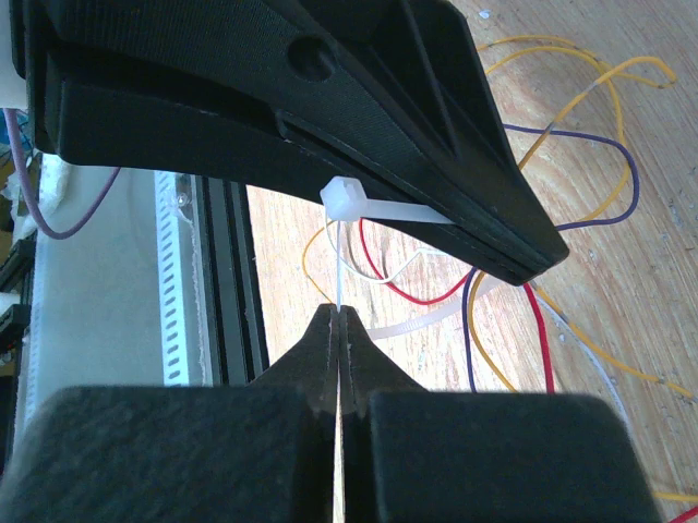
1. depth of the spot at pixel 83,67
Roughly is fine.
3in, roughly.
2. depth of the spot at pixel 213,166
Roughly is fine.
4in, roughly.
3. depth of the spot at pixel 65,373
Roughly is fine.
20in, roughly.
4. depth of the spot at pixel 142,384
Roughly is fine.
15in, roughly.
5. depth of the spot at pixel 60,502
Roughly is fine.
1in, roughly.
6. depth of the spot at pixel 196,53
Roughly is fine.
3in, roughly.
